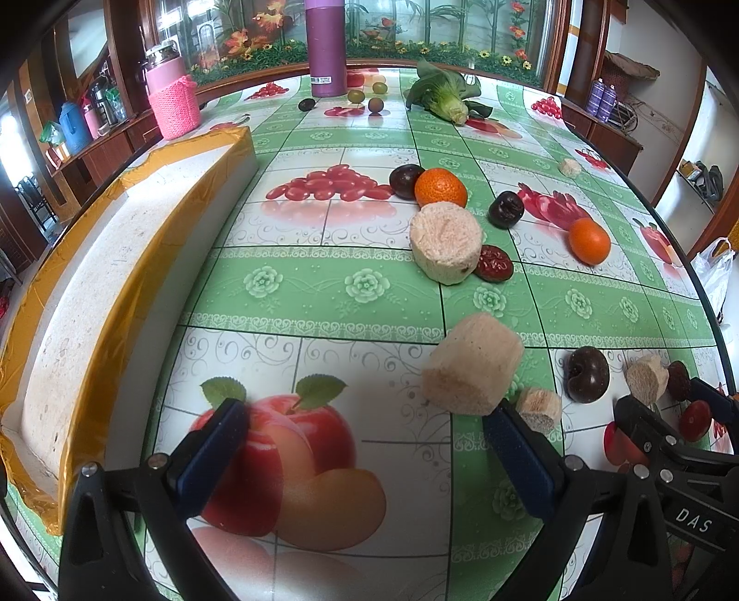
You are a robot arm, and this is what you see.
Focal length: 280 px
Behind the surface at (562,297), at a greater camera distance, sits the surface at (494,149), by 10.6 cm.
Of the surface at (520,471) and the surface at (259,292), the camera is farther from the surface at (259,292).
Measured from the camera, the surface at (565,327) is 13.1 cm away.
The camera depth at the surface at (227,372) is 11.9 cm.
